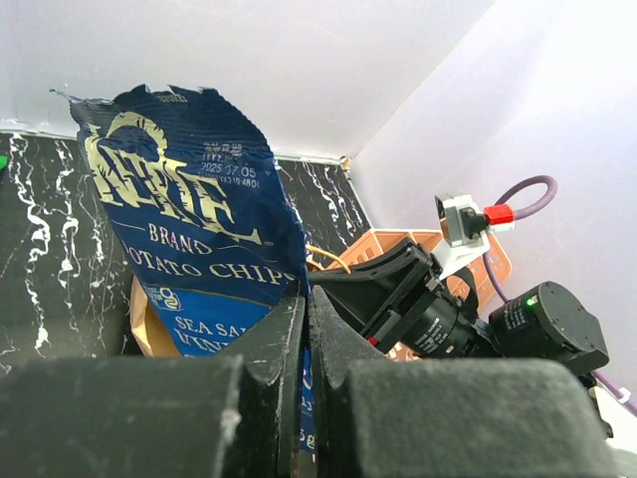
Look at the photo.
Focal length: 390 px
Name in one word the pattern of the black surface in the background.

Marble

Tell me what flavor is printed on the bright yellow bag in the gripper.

The bag is dark blue rather than yellow, and its label reads sea salt.

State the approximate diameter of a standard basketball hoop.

A standard basketball hoop is about 46 centimeters (18 inches) across.

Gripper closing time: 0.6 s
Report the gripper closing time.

0.6 s

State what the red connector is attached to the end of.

A purple cable

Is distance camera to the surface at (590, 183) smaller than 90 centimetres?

yes

